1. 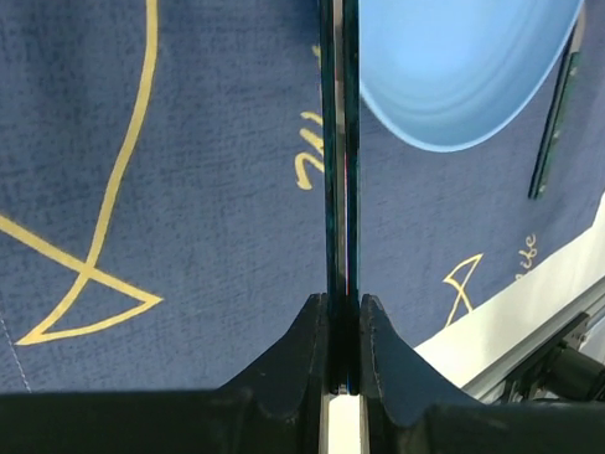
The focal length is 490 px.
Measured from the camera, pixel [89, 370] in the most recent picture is 19 cm away.
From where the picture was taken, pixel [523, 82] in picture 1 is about 27 cm away.
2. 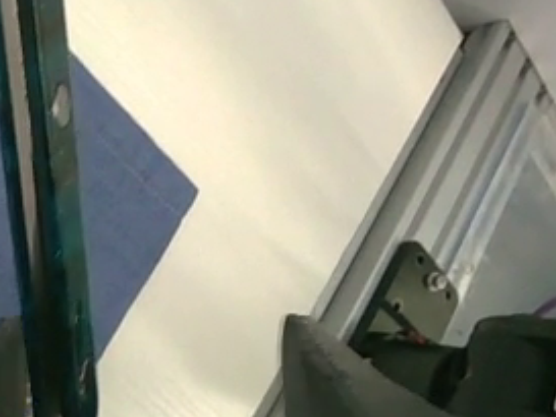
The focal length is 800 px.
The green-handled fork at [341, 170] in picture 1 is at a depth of 11 cm.
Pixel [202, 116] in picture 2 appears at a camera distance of 44 cm.
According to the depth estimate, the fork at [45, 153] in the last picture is 11 cm from the camera.
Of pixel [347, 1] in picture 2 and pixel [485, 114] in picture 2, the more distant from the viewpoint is pixel [485, 114] in picture 2.
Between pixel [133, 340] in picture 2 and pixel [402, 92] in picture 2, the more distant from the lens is pixel [402, 92] in picture 2.
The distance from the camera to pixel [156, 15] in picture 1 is 16 cm.
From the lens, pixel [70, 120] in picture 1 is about 15 cm away.
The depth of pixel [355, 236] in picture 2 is 54 cm.
